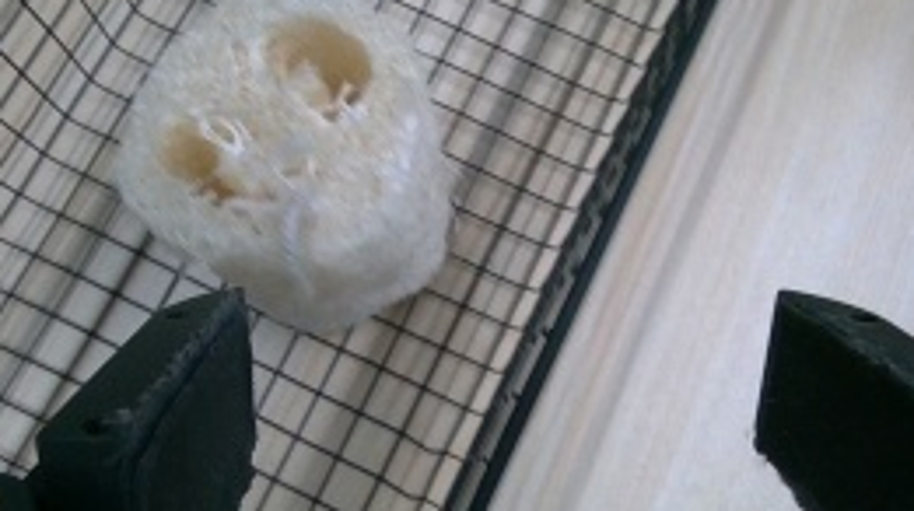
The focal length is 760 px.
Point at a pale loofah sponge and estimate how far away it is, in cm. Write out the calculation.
Location: (285, 169)
Edges: (221, 272), (394, 30)
Span in pixels = sqrt((394 - 221)^2 + (272 - 30)^2) = 297 px
Actual span: about 5.6 cm
Distance from the camera = focal length * actual span / span in pixels = 760 * 5.6 / 297 = 14.3 cm
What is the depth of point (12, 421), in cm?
20.6
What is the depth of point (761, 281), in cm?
22.4
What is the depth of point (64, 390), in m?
0.208
